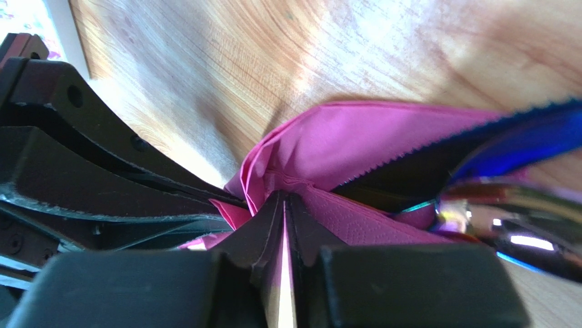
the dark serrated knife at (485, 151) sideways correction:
Right by 2.1 in
